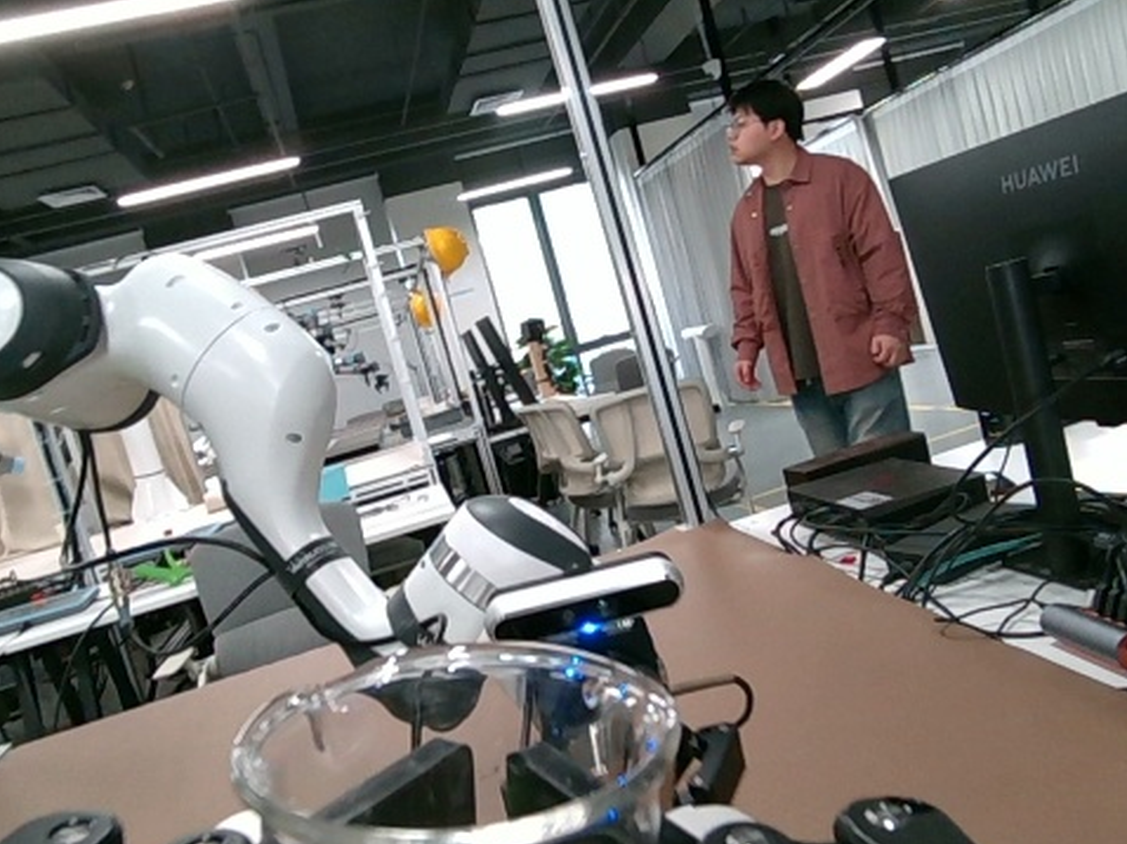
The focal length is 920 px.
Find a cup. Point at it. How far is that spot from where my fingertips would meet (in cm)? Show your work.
Where the fingertips would meet: at (497, 755), depth ≈ 16.4 cm
Cup: at (460, 798), depth ≈ 13.5 cm
Ahead = object depth - fingertip depth = 13.5 - 16.4 = -2.9 cm
Right of the fingertips ≈ -0.3 cm
Down from the fingertips ≈ -0.4 cm
Total distance = sqrt(ahead^2 + right^2 + down^2) = sqrt((-2.9)^2 + (-0.3)^2 + (-0.4)^2) = 2.9 cm
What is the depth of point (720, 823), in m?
0.12
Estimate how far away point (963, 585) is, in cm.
98.2
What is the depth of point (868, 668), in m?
0.84
